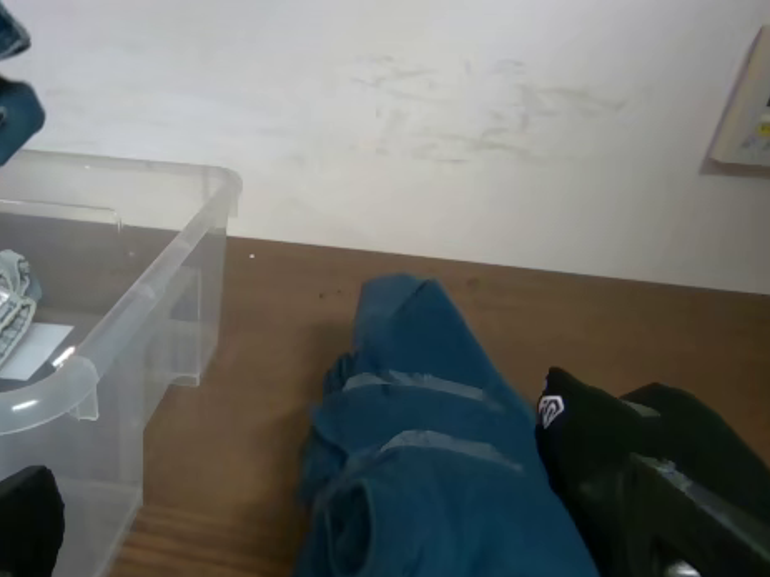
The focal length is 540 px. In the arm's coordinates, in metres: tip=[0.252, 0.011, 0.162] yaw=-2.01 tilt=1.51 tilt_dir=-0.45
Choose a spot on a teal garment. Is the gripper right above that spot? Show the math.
Teal garment: pixel (443, 522)
Spot straight below the gripper: below the image
Gap right in the image ≈ 0.053 m
Gap up in the image ≈ 0.069 m
Image right, in the arm's axes = (cos(yaw), sin(yaw)) = (cos(-2.01), sin(-2.01)) = (-0.425, -0.905)
Image up, in the arm's axes = (-sin(yaw), cos(yaw)) = (0.905, -0.425)
Move = gap right × image right + gap up × image up = 0.053 × (-0.425, -0.905) + 0.069 × (0.905, -0.425) = (0.040, -0.077) m
New position = tip + move = (0.252, 0.011) + (0.040, -0.077) = (0.292, -0.066) m
Length of the move = √(0.040² + (-0.077)²) = 0.087 m
Lined up (within 0.02 m)? 0.087 ≥ 0.02, so no
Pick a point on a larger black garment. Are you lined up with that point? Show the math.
Larger black garment: pixel (652, 423)
Spot straight below the gripper: below the image
Gap right in the image ≈ 0.199 m
Gap up in the image ≈ 0.169 m
Image right, in the arm's axes = (cos(yaw), sin(yaw)) = (cos(-2.01), sin(-2.01)) = (-0.425, -0.905)
Image up, in the arm's axes = (-sin(yaw), cos(yaw)) = (0.905, -0.425)
Move = gap right × image right + gap up × image up = 0.199 × (-0.425, -0.905) + 0.169 × (0.905, -0.425) = (0.068, -0.252) m
New position = tip + move = (0.252, 0.011) + (0.068, -0.252) = (0.320, -0.241) m
Length of the move = √(0.068² + (-0.252)²) = 0.261 m
Lined up (within 0.02 m)? 0.261 ≥ 0.02, so no
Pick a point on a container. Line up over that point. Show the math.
Container: pixel (113, 223)
Spot straight below the gripper: below the image
Gap right in the image ≈ -0.156 m
Gap up in the image ≈ 0.333 m
Image right, in the arm's axes = (cos(yaw), sin(yaw)) = (cos(-2.01), sin(-2.01)) = (-0.425, -0.905)
Image up, in the arm's axes = (-sin(yaw), cos(yaw)) = (0.905, -0.425)
Move = gap right × image right + gap up × image up = -0.156 × (-0.425, -0.905) + 0.333 × (0.905, -0.425) = (0.368, 0.000) m
New position = tip + move = (0.252, 0.011) + (0.368, 0.000) = (0.620, 0.011) m
Length of the move = √(0.368² + 0.000²) = 0.368 m
Lined up to begin with (within 0.02 m)? 0.368 ≥ 0.02, so no
